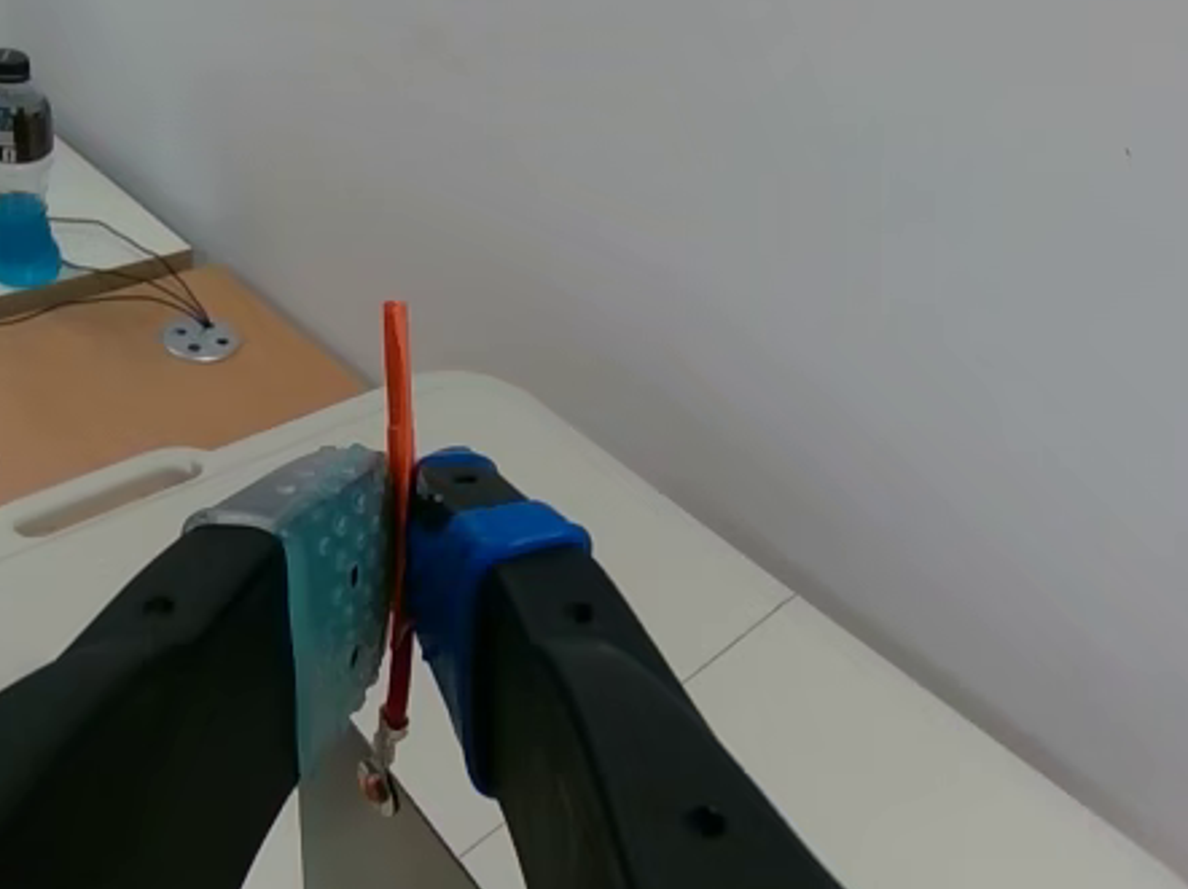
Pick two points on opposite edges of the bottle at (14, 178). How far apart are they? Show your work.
Real span ~ 22.6 cm
Edges: (7, 48), (21, 284)
Apparent span = sqrt((21 - 7)**2 + (284 - 48)**2) = 236 px
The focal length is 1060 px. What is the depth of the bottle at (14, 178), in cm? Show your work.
Distance = focal length * real span / apparent span = 1060 * 22.6 / 236 = 101.5 cm
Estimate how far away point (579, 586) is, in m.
0.096
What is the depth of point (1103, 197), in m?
0.547
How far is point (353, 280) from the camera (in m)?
1.009
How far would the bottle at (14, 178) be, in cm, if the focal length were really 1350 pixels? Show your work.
Distance = focal length * real span / apparent span = 1350 * 22.6 / 236 = 129.3 cm
